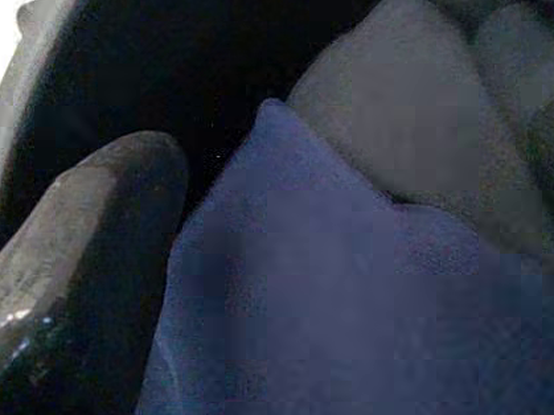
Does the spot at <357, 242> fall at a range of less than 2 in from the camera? Nope
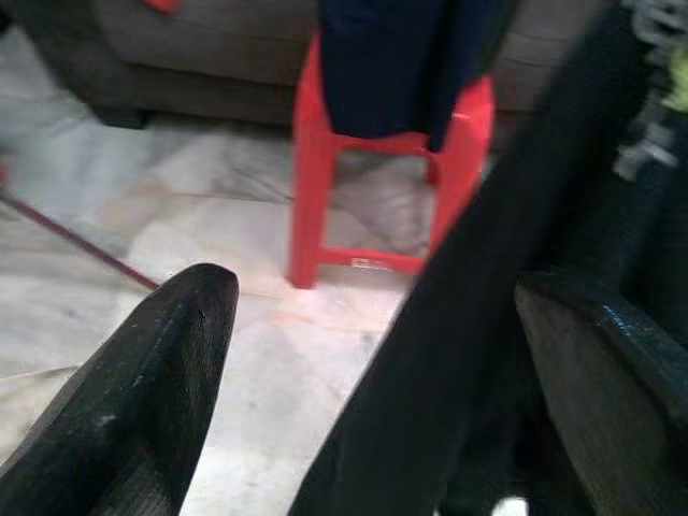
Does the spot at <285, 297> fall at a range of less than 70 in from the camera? Yep
